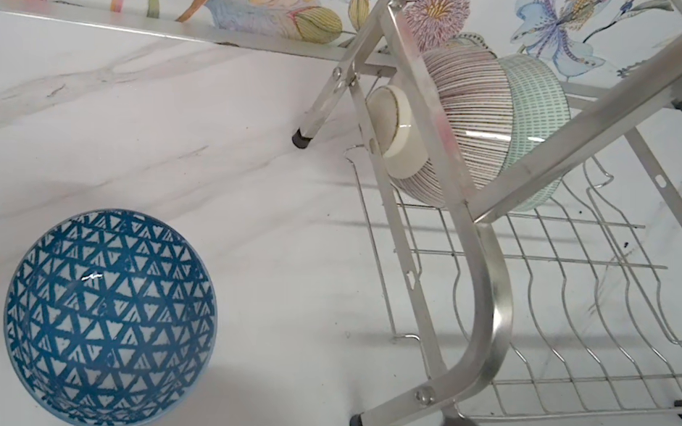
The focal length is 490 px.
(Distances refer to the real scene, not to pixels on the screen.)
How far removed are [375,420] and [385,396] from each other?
0.045m

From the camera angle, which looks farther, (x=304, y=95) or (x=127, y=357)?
(x=304, y=95)

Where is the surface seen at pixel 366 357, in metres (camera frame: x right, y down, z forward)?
(0.013, 0.098, 0.386)

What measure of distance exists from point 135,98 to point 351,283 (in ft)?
0.764

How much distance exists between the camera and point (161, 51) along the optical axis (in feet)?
1.408

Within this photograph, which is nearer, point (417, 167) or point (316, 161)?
point (417, 167)

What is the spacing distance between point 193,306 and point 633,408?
0.385 meters

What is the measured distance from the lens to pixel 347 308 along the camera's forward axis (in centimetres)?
39.8

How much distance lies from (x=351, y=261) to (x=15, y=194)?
26.8cm

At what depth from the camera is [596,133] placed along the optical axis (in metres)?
0.225

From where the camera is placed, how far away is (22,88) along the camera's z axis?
34.0cm

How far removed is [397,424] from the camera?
32.4cm

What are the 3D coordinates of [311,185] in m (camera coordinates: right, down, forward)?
(-0.029, -0.024, 0.440)

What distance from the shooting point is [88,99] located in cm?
36.6

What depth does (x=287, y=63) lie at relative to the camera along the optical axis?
0.505 metres

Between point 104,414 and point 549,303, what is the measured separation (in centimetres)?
39.8

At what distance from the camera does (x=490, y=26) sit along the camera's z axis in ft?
2.170

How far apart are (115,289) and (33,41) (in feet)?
0.762

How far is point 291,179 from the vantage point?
43.4 cm

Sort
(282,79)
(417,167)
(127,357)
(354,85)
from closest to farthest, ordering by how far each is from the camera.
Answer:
(127,357)
(417,167)
(354,85)
(282,79)

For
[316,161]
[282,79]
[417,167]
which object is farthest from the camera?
[282,79]

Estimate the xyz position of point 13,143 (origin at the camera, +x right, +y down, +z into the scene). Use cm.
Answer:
(-24.5, -4.8, 31.6)

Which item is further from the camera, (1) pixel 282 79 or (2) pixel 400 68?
(1) pixel 282 79
